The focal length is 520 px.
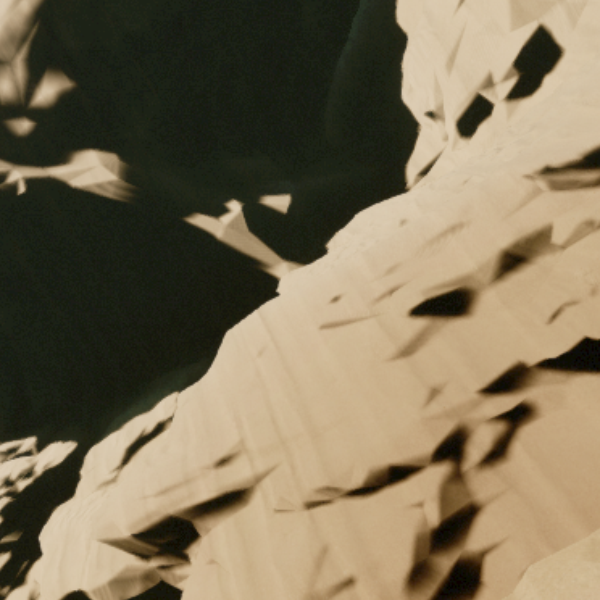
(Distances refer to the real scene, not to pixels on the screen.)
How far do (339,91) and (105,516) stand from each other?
733 inches

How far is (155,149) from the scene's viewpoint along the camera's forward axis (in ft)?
72.7

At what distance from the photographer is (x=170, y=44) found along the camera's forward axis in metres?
22.4

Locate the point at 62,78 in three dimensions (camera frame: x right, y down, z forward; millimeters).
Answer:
(-9935, -9262, 19924)

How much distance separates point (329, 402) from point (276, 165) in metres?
14.4

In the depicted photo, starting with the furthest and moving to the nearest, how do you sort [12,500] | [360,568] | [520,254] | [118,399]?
[118,399] → [12,500] → [520,254] → [360,568]

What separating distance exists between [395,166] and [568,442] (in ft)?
43.7

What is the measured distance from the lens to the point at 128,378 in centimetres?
1950

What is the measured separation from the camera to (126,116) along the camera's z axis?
21.2 meters

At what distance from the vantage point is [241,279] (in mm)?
18407

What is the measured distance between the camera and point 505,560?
8611mm

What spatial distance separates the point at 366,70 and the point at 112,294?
45.4ft

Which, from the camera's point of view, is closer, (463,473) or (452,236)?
(463,473)

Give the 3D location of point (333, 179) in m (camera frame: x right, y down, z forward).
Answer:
(1.20, -4.82, 20.71)

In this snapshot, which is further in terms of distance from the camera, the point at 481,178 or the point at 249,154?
the point at 249,154

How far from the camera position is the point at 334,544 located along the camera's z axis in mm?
9277

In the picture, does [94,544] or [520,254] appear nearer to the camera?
[520,254]

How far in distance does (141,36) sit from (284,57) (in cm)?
681

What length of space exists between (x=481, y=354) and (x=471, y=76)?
30.9 feet

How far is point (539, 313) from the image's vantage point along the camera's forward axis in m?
9.88

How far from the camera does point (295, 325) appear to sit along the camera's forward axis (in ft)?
40.3

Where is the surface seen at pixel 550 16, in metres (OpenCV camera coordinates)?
(6.47, -7.47, 14.25)

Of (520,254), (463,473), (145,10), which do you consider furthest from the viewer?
(145,10)
